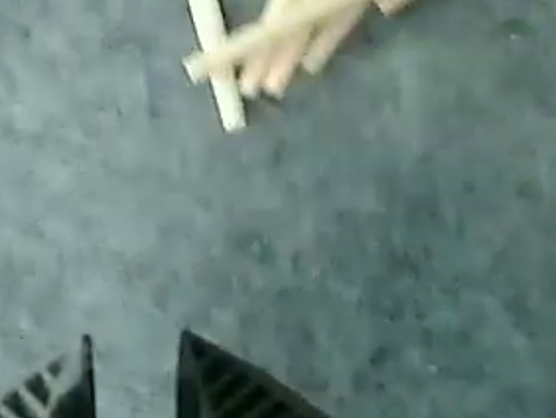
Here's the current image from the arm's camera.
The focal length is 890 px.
Seen from the camera, the spot at (44,326) lies at a depth of 148 mm.
Relative to the camera, the spot at (547,413) sits at a depth of 141 mm.
The spot at (113,385) lies at roughly 146 mm from the camera.
The spot at (227,211) has a depth from the camera of 149 mm.
The spot at (340,75) is at a depth of 152 mm.
Along the camera's viewing axis, the spot at (359,320) is 145 mm out.
Looking through the camera, the spot at (125,64) is about 155 mm away.
